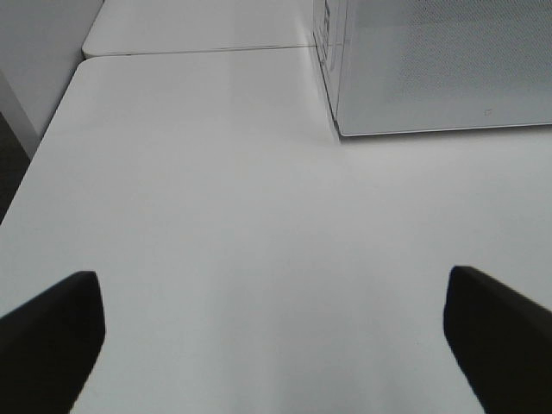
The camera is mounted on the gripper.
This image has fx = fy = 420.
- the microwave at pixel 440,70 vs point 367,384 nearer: Point 367,384
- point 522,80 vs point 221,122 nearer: Point 522,80
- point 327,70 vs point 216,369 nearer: Point 216,369
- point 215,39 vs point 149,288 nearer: Point 149,288
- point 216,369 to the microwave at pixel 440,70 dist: 36.3 cm
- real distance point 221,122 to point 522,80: 35.0 cm
